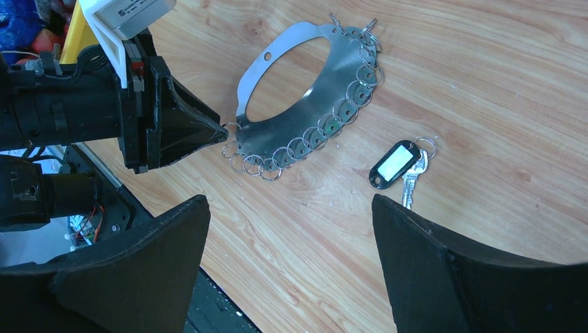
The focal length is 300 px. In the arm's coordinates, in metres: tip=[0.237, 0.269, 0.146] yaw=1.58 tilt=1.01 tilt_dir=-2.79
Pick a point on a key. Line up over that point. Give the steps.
Key: at (419, 168)
Spot straight below the gripper: (356, 190)
Error right in the picture ≈ 0.053 m
Error up in the picture ≈ 0.019 m
Picture right, in the arm's axes = (cos(yaw), sin(yaw)) = (cos(1.58), sin(1.58)) = (-0.009, 1.000)
Picture up, in the arm's axes = (-sin(yaw), cos(yaw)) = (-1.000, -0.009)
Move = error right × picture right + error up × picture up = 0.053 × (-0.009, 1.000) + 0.019 × (-1.000, -0.009) = (-0.019, 0.053) m
Target = tip + move = (0.237, 0.269) + (-0.019, 0.053) = (0.218, 0.322) m
Length of the move = √((-0.019)² + 0.053²) = 0.056 m
Lined up before moving (within 0.02 m)? 0.056 ≥ 0.02, so no
